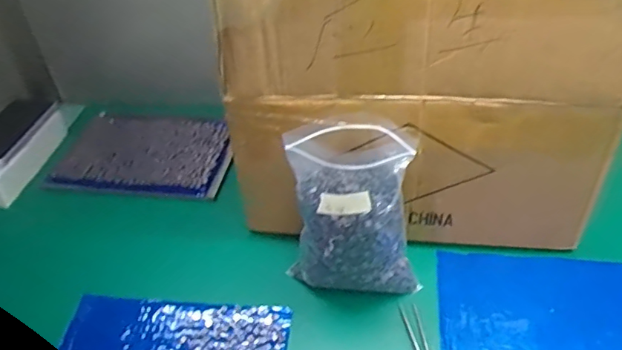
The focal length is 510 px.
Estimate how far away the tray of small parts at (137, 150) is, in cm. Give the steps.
Endpoints: (68, 150), (230, 164)
True size ≈ 24.4 cm
Size in pixels = √((230 - 68)² + (164 - 150)²) = 163 px
Distance from the camera = focal length · true size / size in pixels = 510 · 24.4 / 163 = 76.3 cm
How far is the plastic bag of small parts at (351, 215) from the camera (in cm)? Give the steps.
Endpoints: (351, 114), (351, 290)
True size ≈ 17.8 cm
Size in pixels = 290 - 114 = 176 px
Distance from the camera = focal length · true size / size in pixels = 510 · 17.8 / 176 = 51.6 cm
